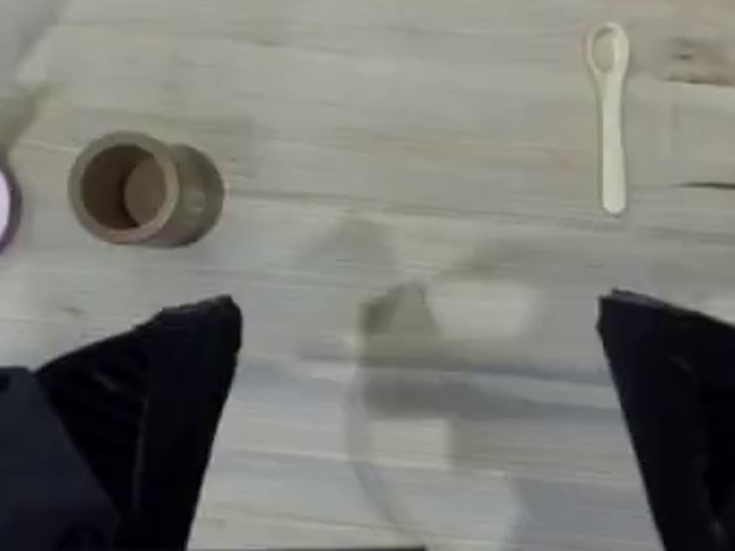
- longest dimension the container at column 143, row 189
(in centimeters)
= 8.1
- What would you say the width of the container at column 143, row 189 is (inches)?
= 2.2
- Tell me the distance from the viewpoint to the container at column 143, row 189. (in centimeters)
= 44.2
